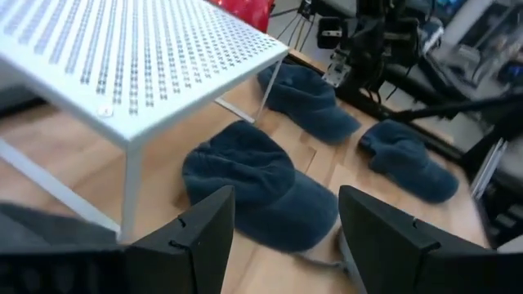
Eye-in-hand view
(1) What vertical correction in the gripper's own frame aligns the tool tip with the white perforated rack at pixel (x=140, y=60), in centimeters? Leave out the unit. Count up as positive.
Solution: 5.0
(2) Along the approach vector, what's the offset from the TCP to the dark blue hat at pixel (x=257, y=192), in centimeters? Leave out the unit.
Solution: 17.7
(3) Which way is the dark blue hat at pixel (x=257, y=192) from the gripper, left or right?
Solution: left
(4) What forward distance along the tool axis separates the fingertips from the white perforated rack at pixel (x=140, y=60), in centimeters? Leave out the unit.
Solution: 14.2
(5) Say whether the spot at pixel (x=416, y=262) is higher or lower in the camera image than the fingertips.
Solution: lower
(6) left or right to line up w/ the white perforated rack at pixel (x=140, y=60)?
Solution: left
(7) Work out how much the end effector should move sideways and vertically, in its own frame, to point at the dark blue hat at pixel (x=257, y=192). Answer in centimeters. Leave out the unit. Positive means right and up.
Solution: -1.8, -9.7
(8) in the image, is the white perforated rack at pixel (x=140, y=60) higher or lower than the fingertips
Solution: higher
